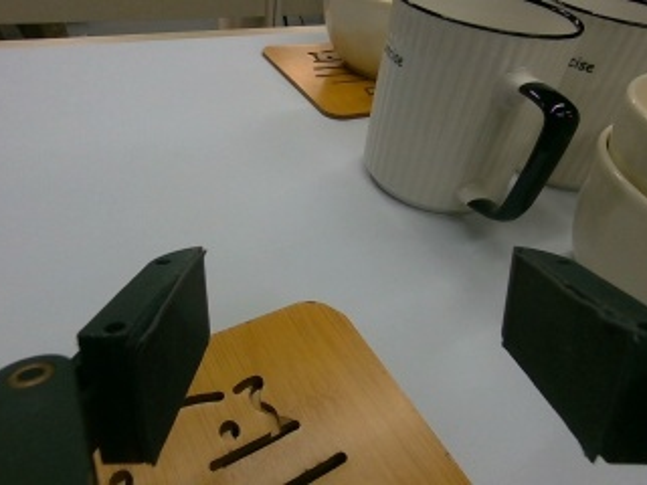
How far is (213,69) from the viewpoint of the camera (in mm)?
353

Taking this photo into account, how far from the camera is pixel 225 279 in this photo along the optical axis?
18.8 centimetres

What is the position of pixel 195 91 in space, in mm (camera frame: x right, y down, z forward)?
(-94, -110, 318)

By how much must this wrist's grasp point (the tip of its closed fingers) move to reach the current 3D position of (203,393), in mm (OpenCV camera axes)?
(-48, 42, 28)

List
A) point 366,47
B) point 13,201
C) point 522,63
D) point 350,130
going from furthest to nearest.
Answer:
1. point 366,47
2. point 350,130
3. point 13,201
4. point 522,63

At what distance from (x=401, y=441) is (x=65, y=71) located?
338 millimetres

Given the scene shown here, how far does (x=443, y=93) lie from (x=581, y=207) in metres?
0.078

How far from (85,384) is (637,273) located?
0.179 meters

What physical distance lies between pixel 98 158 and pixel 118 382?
0.696 ft

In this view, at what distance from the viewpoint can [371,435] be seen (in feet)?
0.448

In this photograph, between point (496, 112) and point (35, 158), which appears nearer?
point (496, 112)

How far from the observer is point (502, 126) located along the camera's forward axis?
0.199 meters

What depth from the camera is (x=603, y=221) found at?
171 millimetres

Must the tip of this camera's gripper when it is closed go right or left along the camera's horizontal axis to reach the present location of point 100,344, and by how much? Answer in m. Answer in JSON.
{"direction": "left", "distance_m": 0.042}

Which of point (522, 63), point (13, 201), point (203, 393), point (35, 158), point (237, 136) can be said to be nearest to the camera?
point (203, 393)

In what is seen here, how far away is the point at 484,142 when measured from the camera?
0.672ft

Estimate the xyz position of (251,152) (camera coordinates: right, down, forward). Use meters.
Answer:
(-0.044, -0.055, 0.266)

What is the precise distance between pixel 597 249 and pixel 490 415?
0.081 m

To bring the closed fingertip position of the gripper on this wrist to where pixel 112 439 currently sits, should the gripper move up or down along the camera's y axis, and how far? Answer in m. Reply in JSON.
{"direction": "down", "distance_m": 0.024}

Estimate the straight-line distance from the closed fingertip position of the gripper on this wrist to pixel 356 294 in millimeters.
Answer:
80

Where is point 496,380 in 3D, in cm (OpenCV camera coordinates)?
(6.6, 5.3, 16.7)

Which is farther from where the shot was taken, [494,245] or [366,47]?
[366,47]

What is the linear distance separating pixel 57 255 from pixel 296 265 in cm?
10.3

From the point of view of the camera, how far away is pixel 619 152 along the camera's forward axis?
0.166m

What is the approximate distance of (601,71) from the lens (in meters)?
0.228

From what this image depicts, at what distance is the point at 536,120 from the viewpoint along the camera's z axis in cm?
20.3
